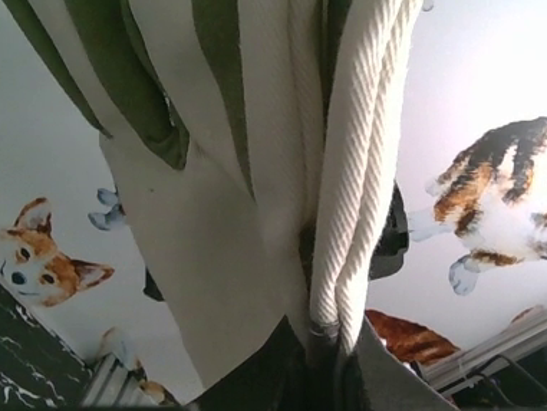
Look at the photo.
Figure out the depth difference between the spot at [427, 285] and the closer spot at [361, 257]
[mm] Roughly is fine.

The depth gap between the spot at [361, 257] and the farther spot at [427, 285] is 679 mm.

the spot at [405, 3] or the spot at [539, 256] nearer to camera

In the comparison between the spot at [405, 3] and the spot at [539, 256], the closer to the camera is the spot at [405, 3].

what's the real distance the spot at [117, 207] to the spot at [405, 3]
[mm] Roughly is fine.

The straight-line distance between the spot at [117, 207] and the spot at [405, 3] is 743 mm.

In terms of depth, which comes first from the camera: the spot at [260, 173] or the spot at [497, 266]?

Weighing the spot at [260, 173] against the spot at [497, 266] for camera distance, the nearer is the spot at [260, 173].

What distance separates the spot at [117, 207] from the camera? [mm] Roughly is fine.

From the viewpoint of this photo, the spot at [117, 207] is 799 mm away.

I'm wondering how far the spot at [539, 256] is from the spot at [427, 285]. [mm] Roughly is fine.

The 3D distance between the spot at [427, 285] and the spot at [539, 256] comes to 163 mm.

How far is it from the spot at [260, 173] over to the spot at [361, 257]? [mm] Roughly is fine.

The distance from the spot at [260, 173] to the spot at [361, 257] is 27 mm.

